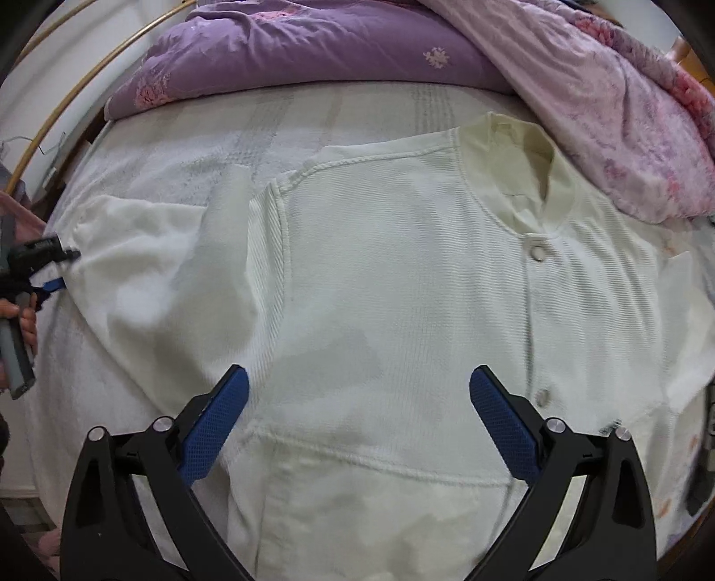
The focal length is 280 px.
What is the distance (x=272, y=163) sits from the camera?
0.300m

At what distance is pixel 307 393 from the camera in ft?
0.729

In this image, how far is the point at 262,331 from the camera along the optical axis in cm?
23.5

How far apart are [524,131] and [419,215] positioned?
0.229m

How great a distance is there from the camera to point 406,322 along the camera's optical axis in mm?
238

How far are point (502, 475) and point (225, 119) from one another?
1.915 feet

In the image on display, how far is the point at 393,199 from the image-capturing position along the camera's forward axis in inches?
10.91

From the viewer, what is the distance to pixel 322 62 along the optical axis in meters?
0.325

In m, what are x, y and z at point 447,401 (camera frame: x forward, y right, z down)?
(0.215, 0.077, 0.095)

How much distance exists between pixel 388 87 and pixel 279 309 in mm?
372

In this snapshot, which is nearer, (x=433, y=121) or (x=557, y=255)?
(x=557, y=255)

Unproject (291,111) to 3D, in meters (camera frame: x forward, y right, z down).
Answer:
(0.334, -0.096, -0.264)

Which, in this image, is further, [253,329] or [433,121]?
[433,121]

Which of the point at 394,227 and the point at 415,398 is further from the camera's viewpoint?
the point at 394,227

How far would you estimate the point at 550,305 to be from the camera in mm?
237

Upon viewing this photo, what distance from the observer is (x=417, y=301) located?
0.243m

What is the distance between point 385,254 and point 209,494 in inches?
11.91
